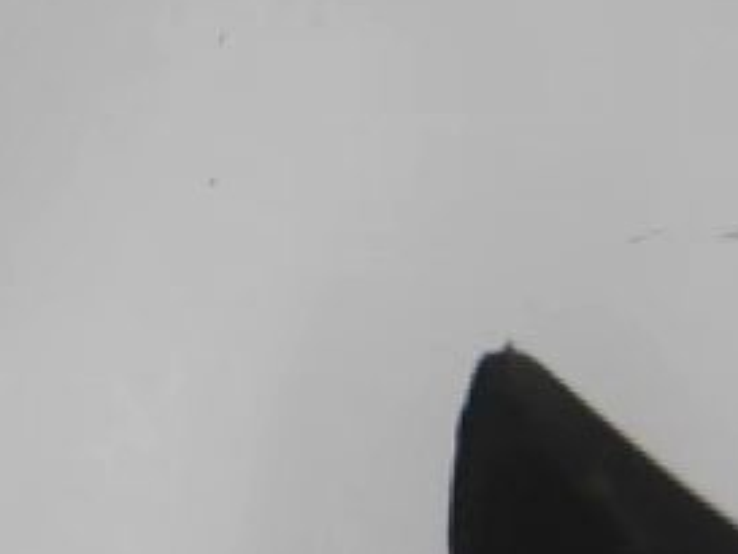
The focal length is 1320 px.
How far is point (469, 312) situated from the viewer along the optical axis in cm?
39.1

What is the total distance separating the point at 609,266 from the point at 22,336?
172mm

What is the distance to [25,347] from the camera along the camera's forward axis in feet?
1.243

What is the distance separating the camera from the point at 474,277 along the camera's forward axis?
398 millimetres

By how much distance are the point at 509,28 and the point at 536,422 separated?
1.165ft

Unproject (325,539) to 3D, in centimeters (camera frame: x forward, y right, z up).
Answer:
(35.4, -1.2, -6.8)

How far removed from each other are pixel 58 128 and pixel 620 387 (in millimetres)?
189

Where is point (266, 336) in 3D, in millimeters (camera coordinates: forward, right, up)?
(384, -30, -17)

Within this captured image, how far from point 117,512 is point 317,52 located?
0.557ft

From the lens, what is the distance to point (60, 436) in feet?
1.198

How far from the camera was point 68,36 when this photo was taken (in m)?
0.440

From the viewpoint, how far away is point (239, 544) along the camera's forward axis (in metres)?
0.352

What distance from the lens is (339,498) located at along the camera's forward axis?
1.182ft

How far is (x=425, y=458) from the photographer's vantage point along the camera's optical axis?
14.46 inches

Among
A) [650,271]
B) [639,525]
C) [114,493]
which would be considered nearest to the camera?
[639,525]

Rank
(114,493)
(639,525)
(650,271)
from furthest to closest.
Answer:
1. (650,271)
2. (114,493)
3. (639,525)

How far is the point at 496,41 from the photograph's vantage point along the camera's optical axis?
17.49 inches

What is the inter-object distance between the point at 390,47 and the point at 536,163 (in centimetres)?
6.4

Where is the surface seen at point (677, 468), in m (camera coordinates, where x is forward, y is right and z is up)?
(0.370, 0.080, -0.050)

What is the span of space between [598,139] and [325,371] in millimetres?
117

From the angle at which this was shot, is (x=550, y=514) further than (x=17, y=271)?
No

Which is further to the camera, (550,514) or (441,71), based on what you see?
(441,71)
